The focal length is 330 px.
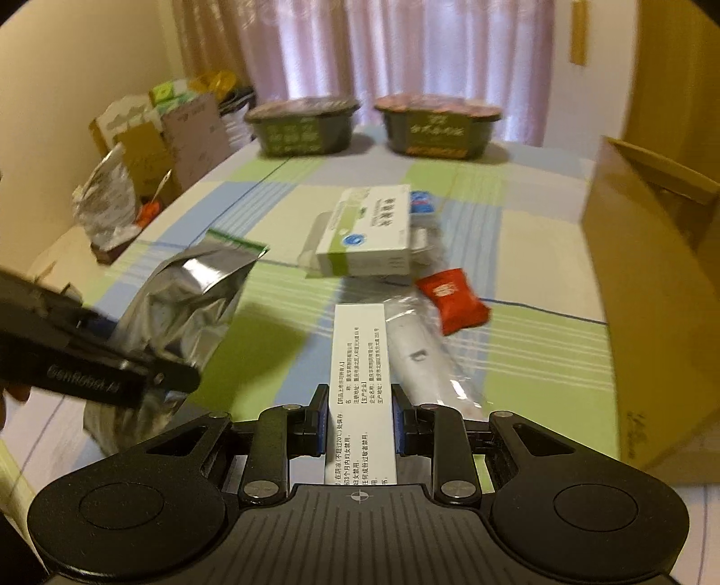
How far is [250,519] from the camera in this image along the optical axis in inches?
1.89

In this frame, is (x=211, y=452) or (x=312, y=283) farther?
(x=312, y=283)

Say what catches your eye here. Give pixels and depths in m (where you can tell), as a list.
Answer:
- narrow white printed box (362,360): 0.134 m
- clear plastic-wrapped packet (423,351)
- crumpled foil bag (107,202): 0.871 m

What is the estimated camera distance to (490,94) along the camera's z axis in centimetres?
112.2

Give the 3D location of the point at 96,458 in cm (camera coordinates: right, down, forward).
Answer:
(-22.2, 12.5, 20.1)

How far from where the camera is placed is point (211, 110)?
1080 mm

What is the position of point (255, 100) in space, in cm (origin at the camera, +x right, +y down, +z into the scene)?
(-49.1, -100.9, 134.4)

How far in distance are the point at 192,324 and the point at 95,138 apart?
55.17 inches

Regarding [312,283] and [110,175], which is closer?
[312,283]

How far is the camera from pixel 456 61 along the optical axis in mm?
1069

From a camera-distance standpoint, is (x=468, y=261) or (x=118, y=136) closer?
(x=468, y=261)

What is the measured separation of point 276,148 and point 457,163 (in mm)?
312

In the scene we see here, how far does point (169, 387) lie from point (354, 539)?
0.156 meters

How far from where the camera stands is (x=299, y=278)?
33.2 centimetres

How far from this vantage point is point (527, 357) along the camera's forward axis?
0.245 metres

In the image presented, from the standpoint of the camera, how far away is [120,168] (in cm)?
86.6

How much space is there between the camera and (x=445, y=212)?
39.2 centimetres

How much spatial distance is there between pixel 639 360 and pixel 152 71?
210.0 centimetres
